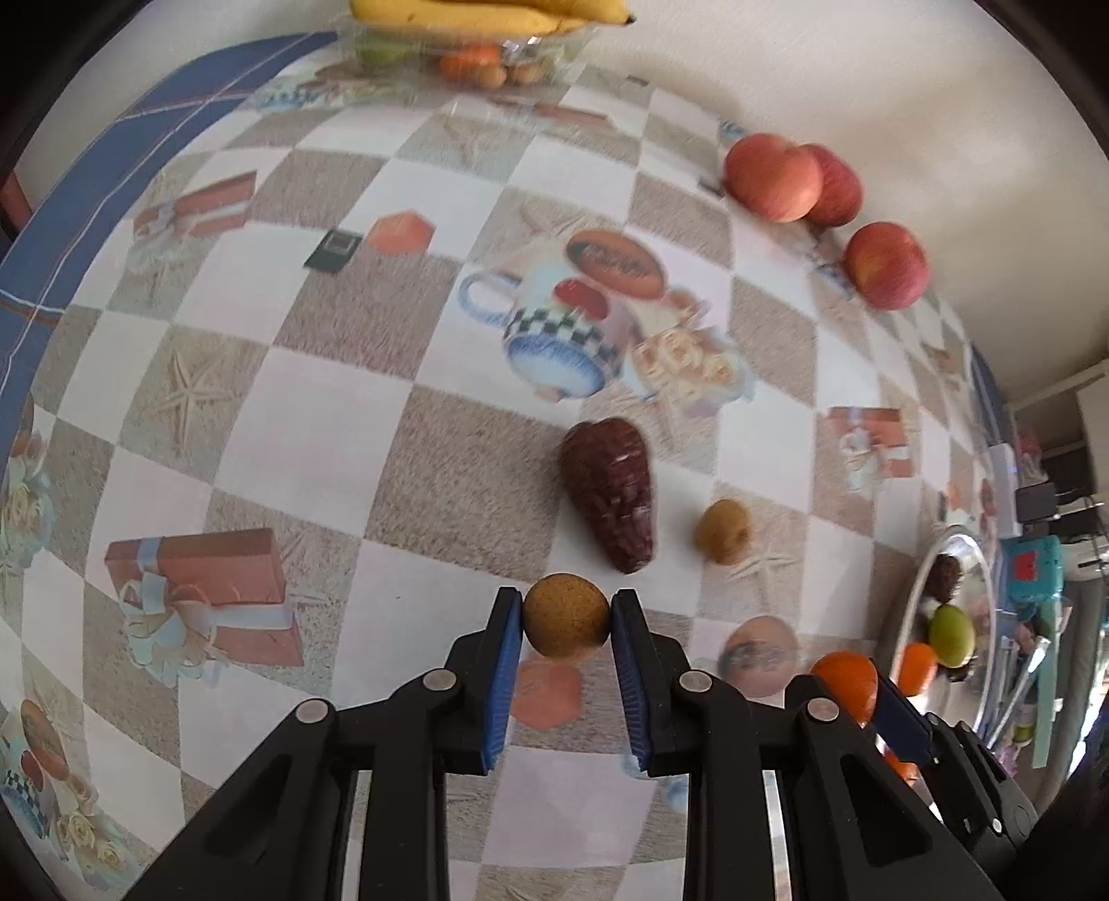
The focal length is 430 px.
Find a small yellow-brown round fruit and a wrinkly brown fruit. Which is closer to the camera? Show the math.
Small yellow-brown round fruit: at (568, 614), depth ≈ 10.9 cm
Wrinkly brown fruit: at (602, 458), depth ≈ 13.9 cm
Compare the depths: 10.9 < 13.9
Closer: small yellow-brown round fruit
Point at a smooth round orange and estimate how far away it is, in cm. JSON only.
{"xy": [849, 674], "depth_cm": 12.1}
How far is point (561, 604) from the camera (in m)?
0.11
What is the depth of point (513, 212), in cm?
17.9
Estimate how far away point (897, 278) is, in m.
0.23
